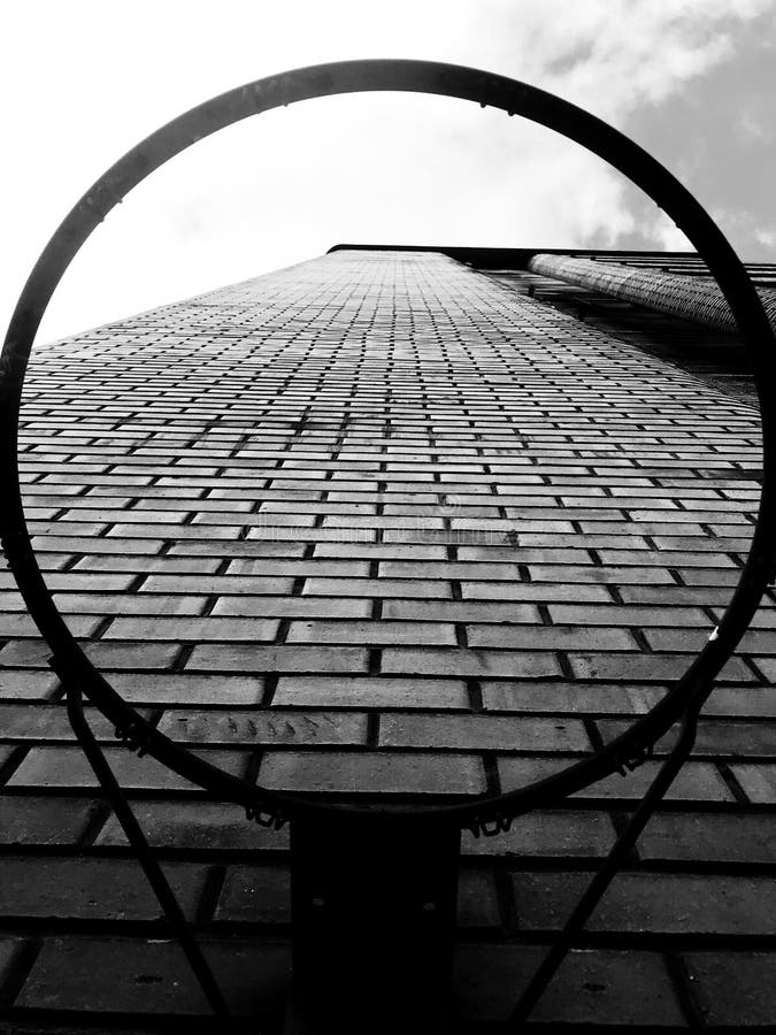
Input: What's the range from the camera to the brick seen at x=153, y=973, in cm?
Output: 97.4 cm
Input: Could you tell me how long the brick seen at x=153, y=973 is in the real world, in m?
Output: 0.210 m
